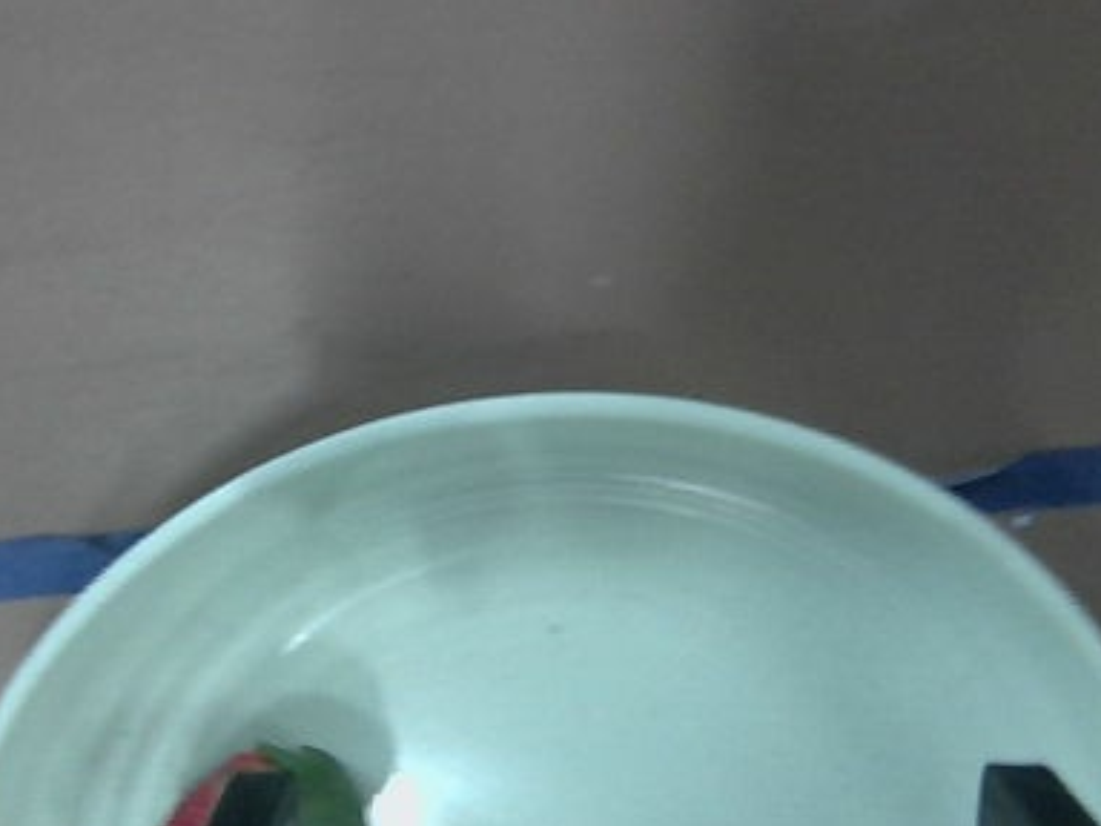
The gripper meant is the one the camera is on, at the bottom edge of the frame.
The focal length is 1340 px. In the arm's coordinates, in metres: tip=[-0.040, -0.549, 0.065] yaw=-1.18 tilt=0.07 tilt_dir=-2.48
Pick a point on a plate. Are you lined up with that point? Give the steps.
Plate: at (669, 675)
Going straight down, the gripper lands at: (615, 640)
Gap right in the image ≈ 0.008 m
Gap up in the image ≈ -0.006 m
Image right, in the arm's axes = (cos(yaw), sin(yaw)) = (cos(-1.18), sin(-1.18)) = (0.381, -0.925)
Image up, in the arm's axes = (-sin(yaw), cos(yaw)) = (0.925, 0.381)
Move = gap right × image right + gap up × image up = 0.008 × (0.381, -0.925) + (-0.006) × (0.925, 0.381) = (-0.003, -0.010) m
New position = tip + move = (-0.040, -0.549) + (-0.003, -0.010) = (-0.043, -0.559) m
Length of the move = √((-0.003)² + (-0.010)²) = 0.010 m
Lined up (within 0.02 m)? 0.010 < 0.02, so yes
